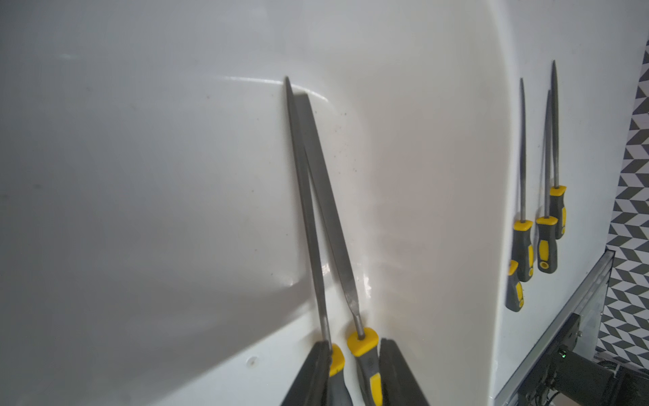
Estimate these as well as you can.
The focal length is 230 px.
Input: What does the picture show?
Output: Two hand files with black and yellow handles are in a white container near a gripper's dark fingers, with more similar tools on the white surface to the right.
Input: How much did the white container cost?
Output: Can't tell from the photo.
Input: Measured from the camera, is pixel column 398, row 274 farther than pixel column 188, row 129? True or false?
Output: True.
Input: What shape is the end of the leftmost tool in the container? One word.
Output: Pointed
